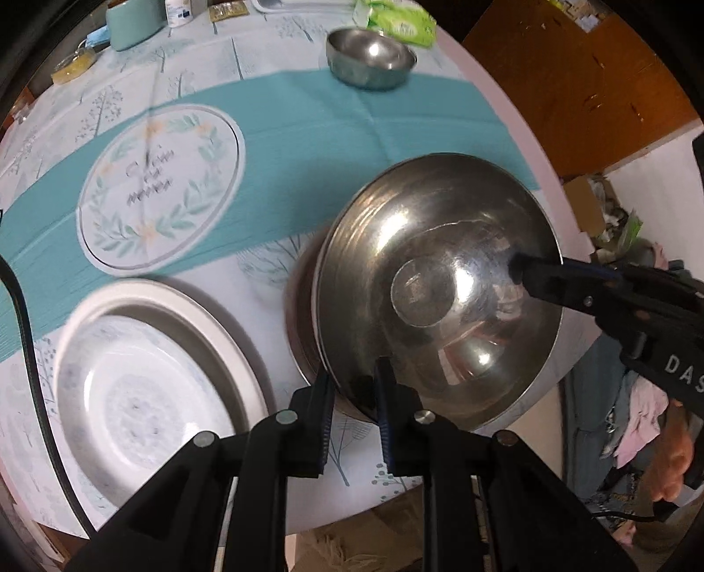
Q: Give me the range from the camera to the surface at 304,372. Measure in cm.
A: About 15.3 centimeters
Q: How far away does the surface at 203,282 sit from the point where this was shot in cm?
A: About 19.4 centimeters
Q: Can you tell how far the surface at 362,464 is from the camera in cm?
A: About 20.2 centimeters
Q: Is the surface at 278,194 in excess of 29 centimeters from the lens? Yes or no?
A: No
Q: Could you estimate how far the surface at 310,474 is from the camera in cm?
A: About 6.5 centimeters
